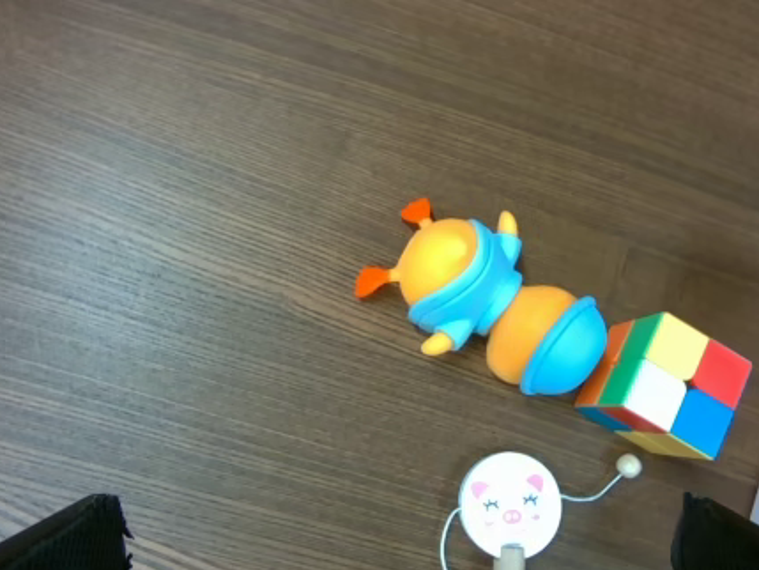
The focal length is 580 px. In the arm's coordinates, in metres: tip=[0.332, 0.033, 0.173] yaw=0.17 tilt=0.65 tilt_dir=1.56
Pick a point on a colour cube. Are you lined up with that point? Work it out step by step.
Colour cube: at (662, 390)
Spot straight below the gripper: (348, 458)
Gap right in the picture ≈ 0.134 m
Gap up in the picture ≈ 0.032 m
Picture right, in the arm's axes = (cos(yaw), sin(yaw)) = (cos(0.17), sin(0.17)) = (0.986, 0.169)
Picture up, in the arm's axes = (-sin(yaw), cos(yaw)) = (-0.169, 0.986)
Move = gap right × picture right + gap up × picture up = 0.134 × (0.986, 0.169) + 0.032 × (-0.169, 0.986) = (0.127, 0.054) m
Target = tip + move = (0.332, 0.033) + (0.127, 0.054) = (0.459, 0.087) m
Distance to move = √(0.127² + 0.054²) = 0.138 m
Lined up (within 0.02 m)? 0.138 ≥ 0.02, so no
